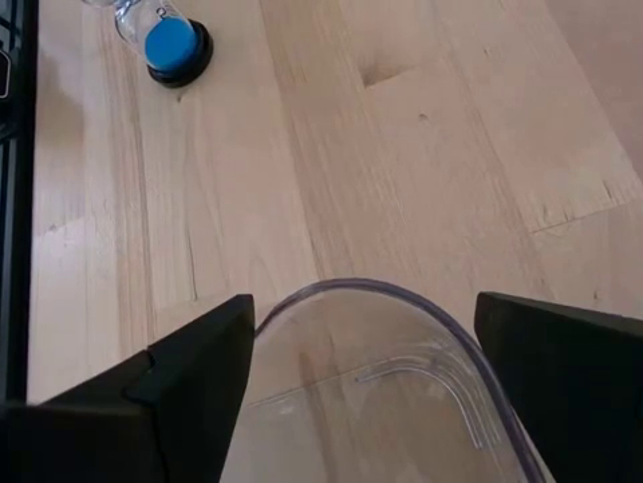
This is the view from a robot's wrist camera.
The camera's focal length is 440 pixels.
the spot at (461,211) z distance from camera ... 19.4 cm.
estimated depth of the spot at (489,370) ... 17.3 cm.
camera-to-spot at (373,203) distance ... 20.9 cm.
